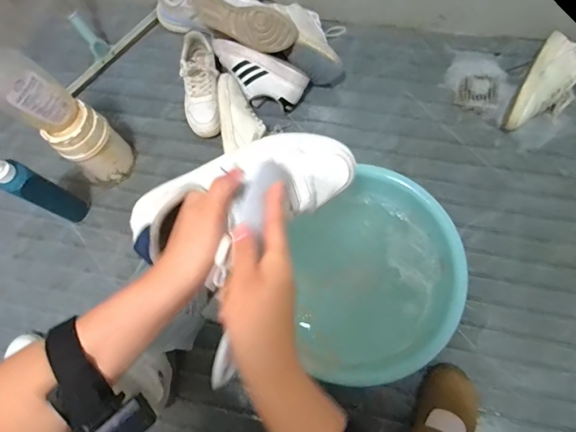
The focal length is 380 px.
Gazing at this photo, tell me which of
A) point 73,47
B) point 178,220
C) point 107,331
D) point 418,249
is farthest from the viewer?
point 73,47

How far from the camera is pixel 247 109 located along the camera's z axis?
2.786ft

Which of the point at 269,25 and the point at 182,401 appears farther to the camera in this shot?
the point at 269,25

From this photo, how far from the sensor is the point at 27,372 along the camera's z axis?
0.908 feet

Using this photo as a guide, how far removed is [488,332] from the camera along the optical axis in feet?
2.40

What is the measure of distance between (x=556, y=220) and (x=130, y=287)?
2.609 feet

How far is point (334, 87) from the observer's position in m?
0.92

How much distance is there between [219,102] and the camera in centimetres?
82.4

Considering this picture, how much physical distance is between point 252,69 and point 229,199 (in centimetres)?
62.8

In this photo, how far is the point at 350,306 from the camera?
0.75 m

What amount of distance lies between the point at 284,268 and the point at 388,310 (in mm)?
471

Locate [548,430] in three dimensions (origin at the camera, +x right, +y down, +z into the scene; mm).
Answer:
(450, 370, 659)

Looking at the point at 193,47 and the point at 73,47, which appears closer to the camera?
the point at 193,47

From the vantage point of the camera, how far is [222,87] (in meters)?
0.83

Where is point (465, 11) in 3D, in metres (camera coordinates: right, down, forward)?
(0.402, -0.465, 0.865)

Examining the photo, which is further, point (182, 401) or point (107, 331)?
point (182, 401)

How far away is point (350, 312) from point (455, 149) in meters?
0.43

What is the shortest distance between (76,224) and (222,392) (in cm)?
49.6

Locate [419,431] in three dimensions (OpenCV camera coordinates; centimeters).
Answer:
(22.4, 36.7, 64.9)

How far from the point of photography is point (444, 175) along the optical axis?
83.6cm

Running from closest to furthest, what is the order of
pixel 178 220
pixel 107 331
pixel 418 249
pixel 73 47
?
pixel 107 331, pixel 178 220, pixel 418 249, pixel 73 47

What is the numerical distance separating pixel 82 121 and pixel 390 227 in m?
0.64

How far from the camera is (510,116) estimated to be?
792mm
